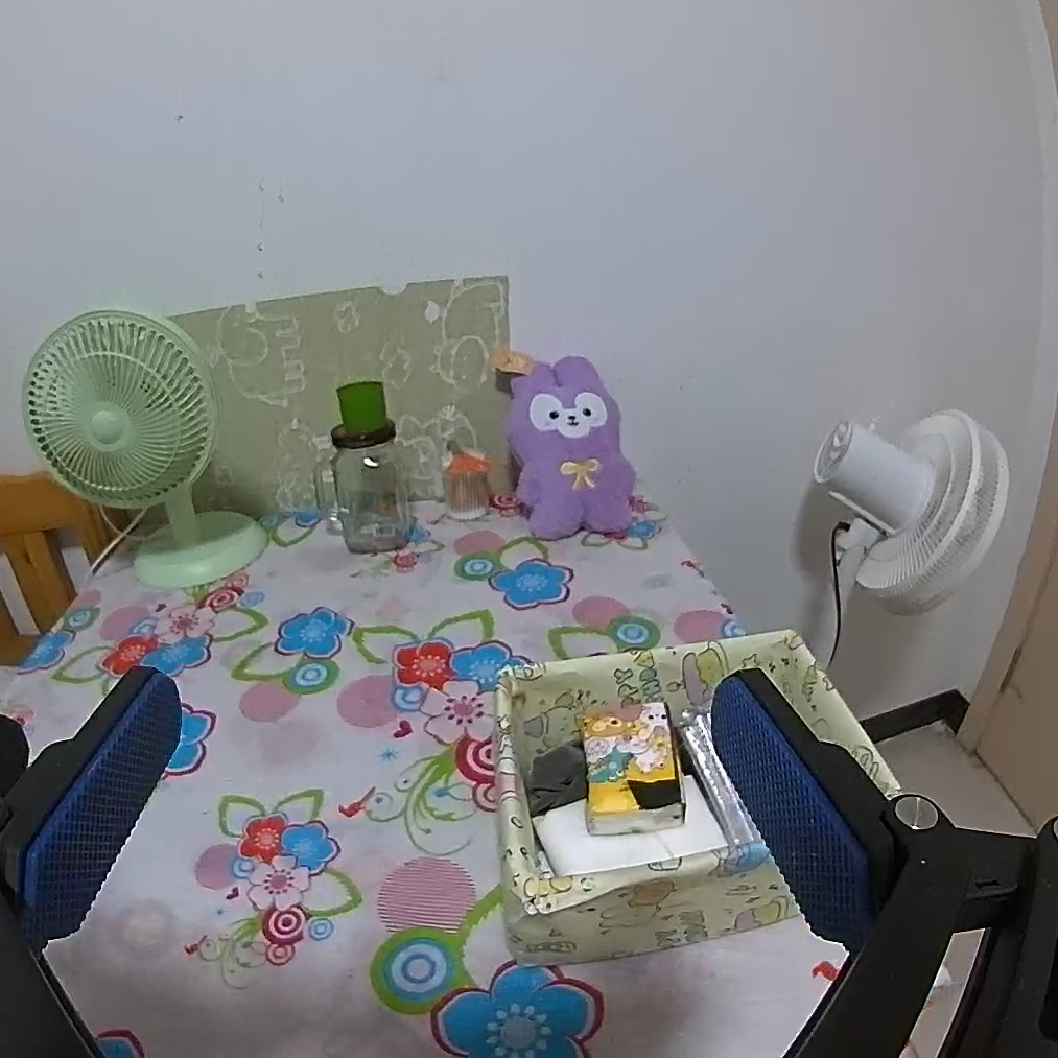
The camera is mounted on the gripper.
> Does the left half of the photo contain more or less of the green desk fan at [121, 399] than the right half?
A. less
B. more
B
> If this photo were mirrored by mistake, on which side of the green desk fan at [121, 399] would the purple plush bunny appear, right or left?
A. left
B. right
A
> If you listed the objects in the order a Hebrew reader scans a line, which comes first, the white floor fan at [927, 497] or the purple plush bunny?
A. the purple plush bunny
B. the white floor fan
B
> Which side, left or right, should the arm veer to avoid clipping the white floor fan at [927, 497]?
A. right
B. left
B
